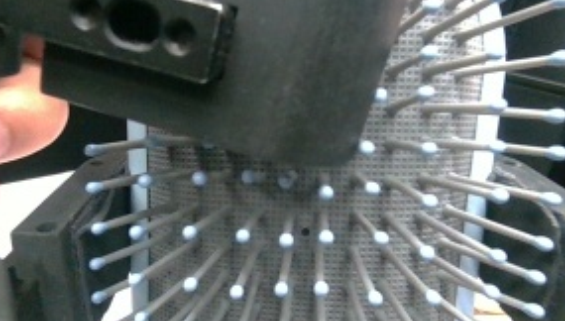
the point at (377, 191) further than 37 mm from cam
yes
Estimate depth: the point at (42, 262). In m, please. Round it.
0.07
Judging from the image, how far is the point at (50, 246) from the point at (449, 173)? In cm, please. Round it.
7
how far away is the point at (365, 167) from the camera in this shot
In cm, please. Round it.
8
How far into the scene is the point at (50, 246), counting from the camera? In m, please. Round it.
0.07
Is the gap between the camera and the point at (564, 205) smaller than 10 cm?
yes
